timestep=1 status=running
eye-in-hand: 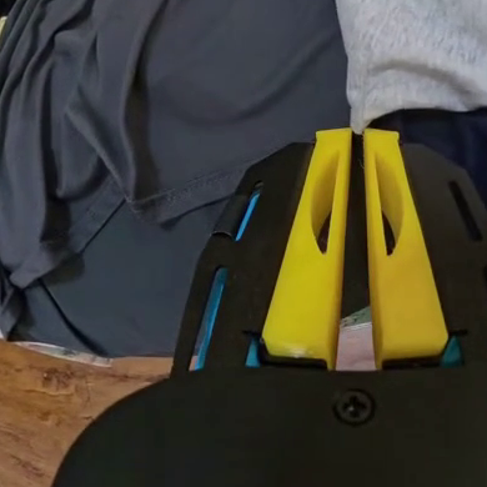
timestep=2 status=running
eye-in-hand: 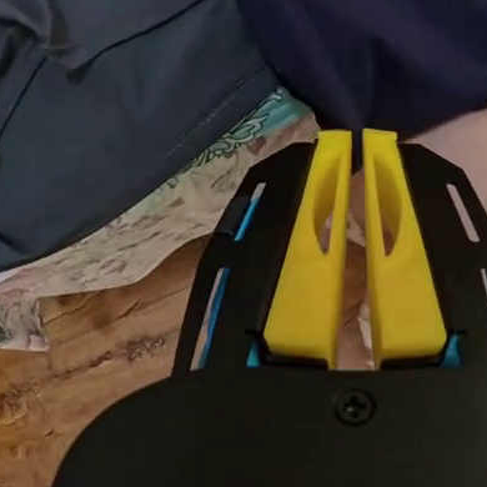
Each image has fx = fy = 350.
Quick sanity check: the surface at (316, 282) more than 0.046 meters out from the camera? yes
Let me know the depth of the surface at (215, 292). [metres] 0.083
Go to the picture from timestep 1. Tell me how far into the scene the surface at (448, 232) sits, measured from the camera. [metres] 0.075
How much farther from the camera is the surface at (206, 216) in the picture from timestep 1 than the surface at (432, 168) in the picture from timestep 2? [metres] 0.110
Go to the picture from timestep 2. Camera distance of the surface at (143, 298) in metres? 0.782
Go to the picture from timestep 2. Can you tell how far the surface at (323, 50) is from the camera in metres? 0.169
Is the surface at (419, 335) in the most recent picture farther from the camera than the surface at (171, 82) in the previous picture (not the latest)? no
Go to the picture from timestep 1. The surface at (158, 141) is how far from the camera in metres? 0.192
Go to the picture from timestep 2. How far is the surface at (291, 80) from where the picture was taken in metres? 0.183
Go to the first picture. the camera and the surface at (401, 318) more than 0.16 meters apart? no
